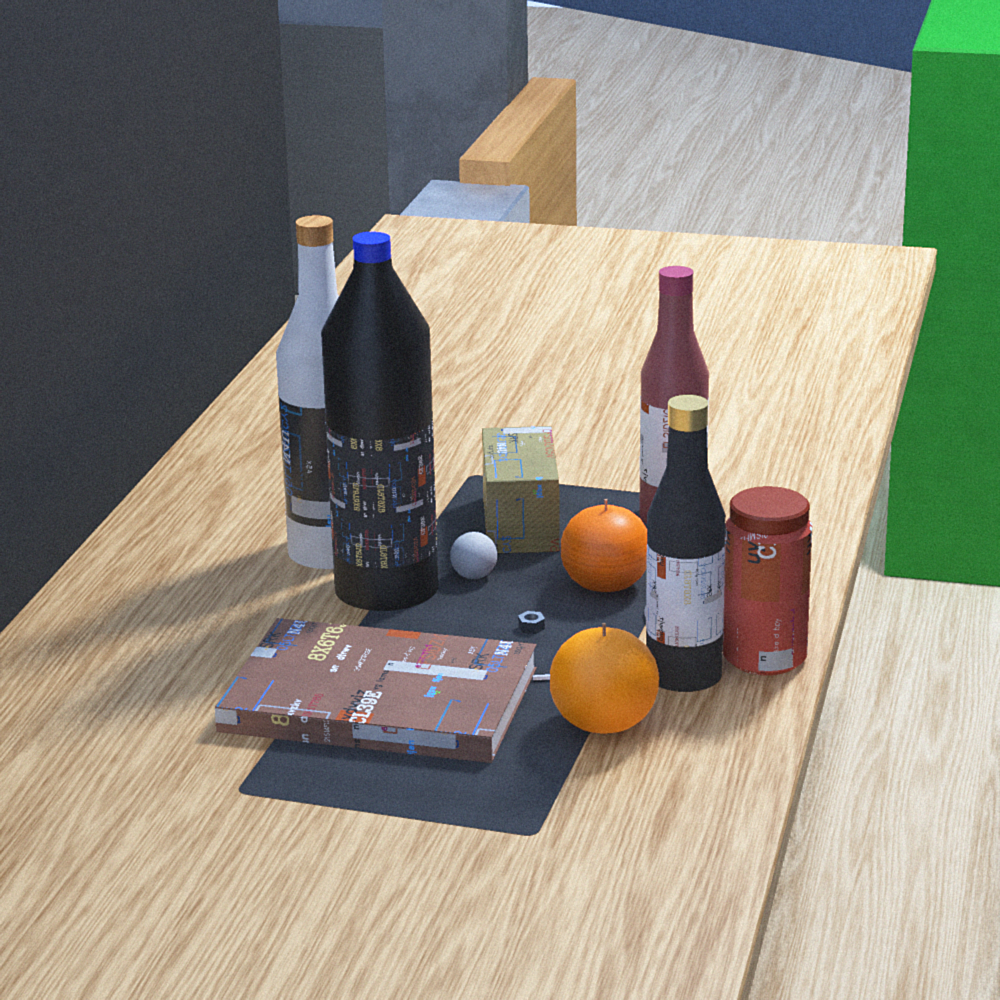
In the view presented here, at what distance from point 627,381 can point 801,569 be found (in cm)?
62.8

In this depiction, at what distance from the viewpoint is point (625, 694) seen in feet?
5.846

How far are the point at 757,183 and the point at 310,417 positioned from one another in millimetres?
3126

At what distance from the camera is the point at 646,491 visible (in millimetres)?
2140

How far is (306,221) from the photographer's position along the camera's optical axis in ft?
6.533

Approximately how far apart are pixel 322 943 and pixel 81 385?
0.980 metres

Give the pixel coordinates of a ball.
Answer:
(473,555)

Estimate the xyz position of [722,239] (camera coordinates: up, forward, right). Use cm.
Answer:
(30.8, 285.5, 26.3)

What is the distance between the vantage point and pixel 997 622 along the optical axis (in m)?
3.246

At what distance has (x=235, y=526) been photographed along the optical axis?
2164 mm

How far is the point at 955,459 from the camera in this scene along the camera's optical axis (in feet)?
10.741

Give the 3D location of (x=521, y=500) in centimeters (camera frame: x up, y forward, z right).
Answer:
(0.0, 208.3, 1.9)

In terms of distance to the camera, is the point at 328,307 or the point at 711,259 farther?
the point at 711,259

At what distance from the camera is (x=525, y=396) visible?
242.7 centimetres

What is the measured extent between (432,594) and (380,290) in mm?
274

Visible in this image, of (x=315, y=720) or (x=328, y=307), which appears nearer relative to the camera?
(x=315, y=720)

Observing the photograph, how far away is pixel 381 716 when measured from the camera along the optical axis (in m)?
1.809

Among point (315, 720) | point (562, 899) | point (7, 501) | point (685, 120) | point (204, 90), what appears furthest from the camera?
point (685, 120)
